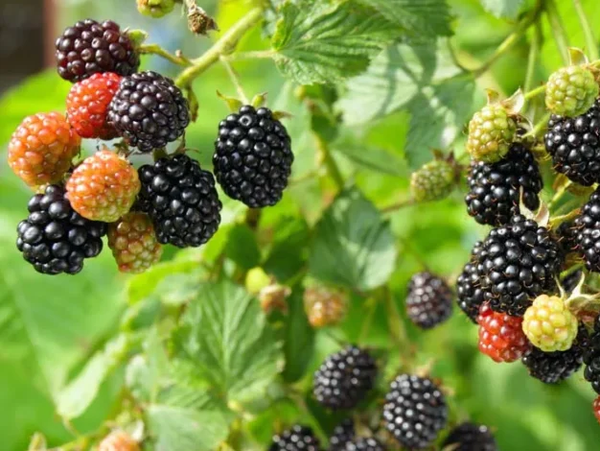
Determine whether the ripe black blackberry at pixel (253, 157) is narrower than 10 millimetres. no
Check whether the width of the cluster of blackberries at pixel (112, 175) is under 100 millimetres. yes
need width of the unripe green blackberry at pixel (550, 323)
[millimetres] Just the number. 14
